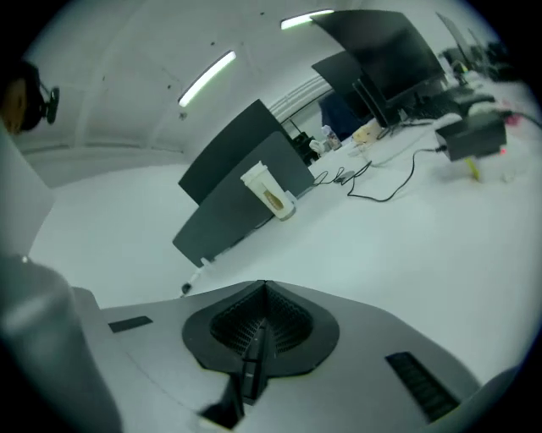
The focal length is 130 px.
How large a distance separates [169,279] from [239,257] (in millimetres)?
1361

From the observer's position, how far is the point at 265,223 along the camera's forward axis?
21.85 inches

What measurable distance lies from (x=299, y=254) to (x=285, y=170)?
32.8cm

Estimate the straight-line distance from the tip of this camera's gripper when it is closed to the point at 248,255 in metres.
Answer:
0.30

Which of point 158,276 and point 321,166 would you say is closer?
point 321,166

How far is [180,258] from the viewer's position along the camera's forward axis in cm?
142.7

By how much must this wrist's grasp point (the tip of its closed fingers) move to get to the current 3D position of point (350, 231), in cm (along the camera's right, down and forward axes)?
(13.5, -2.9, 7.6)

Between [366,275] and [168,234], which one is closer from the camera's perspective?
[366,275]

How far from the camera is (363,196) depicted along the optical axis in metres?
0.22

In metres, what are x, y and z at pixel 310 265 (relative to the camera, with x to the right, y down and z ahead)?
(0.065, 0.078, 0.188)

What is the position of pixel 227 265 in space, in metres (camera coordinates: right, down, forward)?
(-0.161, 0.189, 0.464)

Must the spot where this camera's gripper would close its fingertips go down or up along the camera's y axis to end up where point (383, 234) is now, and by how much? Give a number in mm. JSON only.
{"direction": "up", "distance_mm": 29}

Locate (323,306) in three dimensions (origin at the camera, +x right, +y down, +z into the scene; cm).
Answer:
(3.0, 5.1, 6.0)

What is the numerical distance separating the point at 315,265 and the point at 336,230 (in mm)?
75

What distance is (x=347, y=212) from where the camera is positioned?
0.22 m

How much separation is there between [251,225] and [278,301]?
0.49 meters

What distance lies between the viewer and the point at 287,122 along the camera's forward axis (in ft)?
9.59

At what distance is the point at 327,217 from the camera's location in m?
0.26

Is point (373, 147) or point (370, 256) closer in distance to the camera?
point (370, 256)

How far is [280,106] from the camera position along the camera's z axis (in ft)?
8.33

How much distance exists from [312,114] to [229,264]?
3.94 metres

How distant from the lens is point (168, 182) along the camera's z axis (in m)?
2.03

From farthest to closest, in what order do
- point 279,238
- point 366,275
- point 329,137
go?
1. point 329,137
2. point 279,238
3. point 366,275

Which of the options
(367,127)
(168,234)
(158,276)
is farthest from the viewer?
(168,234)

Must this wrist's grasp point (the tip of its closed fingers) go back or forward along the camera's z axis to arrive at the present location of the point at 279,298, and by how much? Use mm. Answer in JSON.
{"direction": "back", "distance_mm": 26}

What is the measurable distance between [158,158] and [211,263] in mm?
3003

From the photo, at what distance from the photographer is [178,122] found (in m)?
2.30
